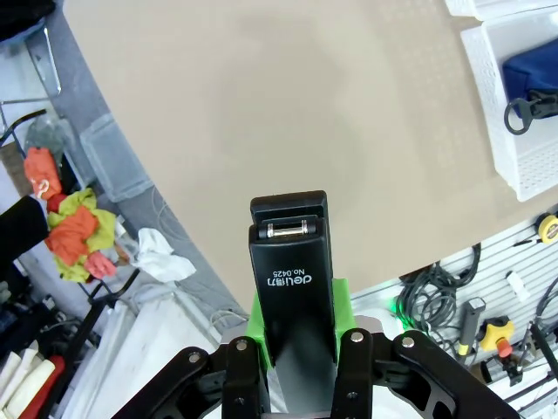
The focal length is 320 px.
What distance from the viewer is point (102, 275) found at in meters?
1.431

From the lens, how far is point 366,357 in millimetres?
93

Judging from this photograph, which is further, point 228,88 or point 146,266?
point 146,266

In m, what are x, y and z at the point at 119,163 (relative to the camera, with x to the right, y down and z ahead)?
(-0.772, -0.245, 1.377)

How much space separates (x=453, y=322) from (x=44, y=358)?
1.418 metres

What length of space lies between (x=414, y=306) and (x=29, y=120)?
176.9 centimetres

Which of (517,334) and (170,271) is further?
(170,271)

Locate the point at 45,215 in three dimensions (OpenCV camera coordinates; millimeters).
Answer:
(-1151, 2, 1254)

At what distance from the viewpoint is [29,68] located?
114.7cm

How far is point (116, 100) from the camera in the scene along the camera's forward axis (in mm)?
350

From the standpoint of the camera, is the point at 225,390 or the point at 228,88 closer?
the point at 225,390

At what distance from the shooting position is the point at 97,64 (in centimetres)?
32.7

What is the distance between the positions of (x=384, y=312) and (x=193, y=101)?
553 mm

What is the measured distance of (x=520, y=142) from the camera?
33.9cm

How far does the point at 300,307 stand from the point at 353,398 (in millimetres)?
44

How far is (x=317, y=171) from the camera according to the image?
0.383 meters

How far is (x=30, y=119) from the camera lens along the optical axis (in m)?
1.175

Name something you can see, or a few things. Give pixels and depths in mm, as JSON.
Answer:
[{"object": "blue pouch", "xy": [532, 75], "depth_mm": 247}, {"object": "stapler", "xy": [291, 271], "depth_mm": 112}, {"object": "bare tan table", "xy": [288, 113], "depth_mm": 352}]
